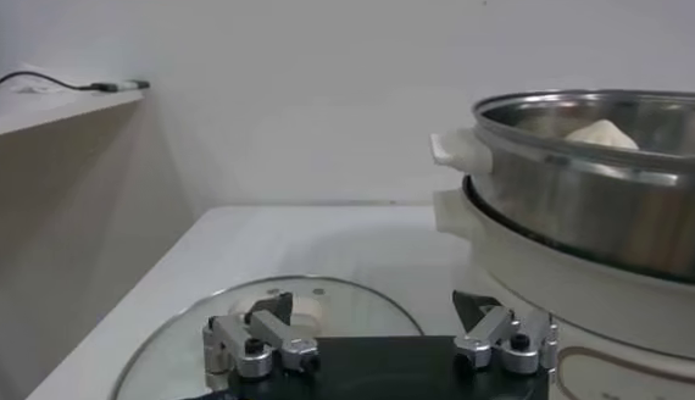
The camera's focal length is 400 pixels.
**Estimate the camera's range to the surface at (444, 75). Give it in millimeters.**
About 636 millimeters.

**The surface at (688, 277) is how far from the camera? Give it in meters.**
Depth: 0.223 meters.

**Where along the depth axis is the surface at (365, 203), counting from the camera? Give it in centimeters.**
Roughly 72.4 centimeters from the viewpoint.

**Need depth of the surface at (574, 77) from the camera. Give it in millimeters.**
The camera is 620 millimeters from the surface at (574, 77).

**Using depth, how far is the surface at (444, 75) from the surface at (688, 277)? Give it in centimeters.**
Around 48.1 centimeters, point to point.

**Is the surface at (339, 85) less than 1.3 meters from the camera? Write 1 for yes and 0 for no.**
1

